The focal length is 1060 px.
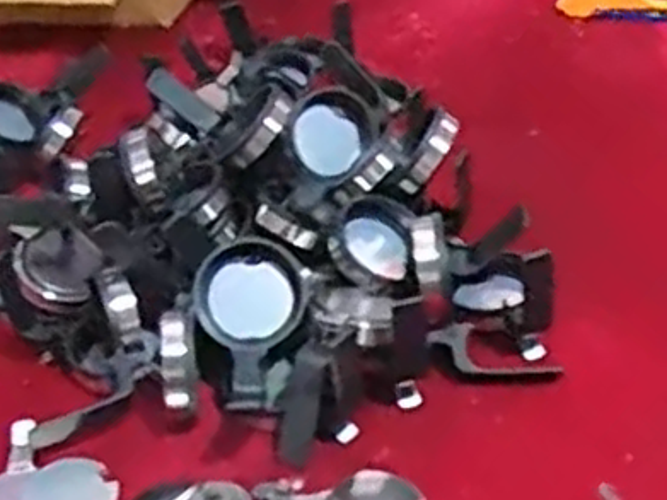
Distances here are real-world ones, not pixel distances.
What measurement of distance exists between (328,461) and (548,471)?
13.7 centimetres

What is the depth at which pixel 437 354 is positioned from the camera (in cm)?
70.4

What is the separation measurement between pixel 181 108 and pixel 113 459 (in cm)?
32.7

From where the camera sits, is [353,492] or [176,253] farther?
[176,253]

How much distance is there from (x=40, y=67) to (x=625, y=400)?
0.87m

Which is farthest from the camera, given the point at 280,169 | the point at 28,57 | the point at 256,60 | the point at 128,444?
the point at 28,57

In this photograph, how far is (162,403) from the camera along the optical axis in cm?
71.5

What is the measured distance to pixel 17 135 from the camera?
100.8 cm

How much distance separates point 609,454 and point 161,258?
33.8cm

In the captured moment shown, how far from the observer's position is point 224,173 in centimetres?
80.0

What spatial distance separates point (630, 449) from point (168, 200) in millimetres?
366

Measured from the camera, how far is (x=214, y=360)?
72.0 cm

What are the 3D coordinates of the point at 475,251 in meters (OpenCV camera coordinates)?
(0.104, 0.001, 0.781)

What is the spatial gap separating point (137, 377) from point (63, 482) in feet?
0.27

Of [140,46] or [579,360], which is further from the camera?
[140,46]

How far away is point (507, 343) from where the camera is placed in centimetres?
71.7

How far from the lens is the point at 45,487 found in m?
0.67

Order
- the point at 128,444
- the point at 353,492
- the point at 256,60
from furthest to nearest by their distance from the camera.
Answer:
1. the point at 256,60
2. the point at 128,444
3. the point at 353,492

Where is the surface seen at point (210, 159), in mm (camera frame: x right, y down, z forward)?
(-95, -70, 819)

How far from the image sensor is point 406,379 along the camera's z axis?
0.70 m

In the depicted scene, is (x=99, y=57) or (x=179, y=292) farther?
(x=99, y=57)

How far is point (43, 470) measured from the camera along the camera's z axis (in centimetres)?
68.6

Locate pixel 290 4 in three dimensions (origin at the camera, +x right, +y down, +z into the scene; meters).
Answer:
(-0.056, -0.319, 1.354)
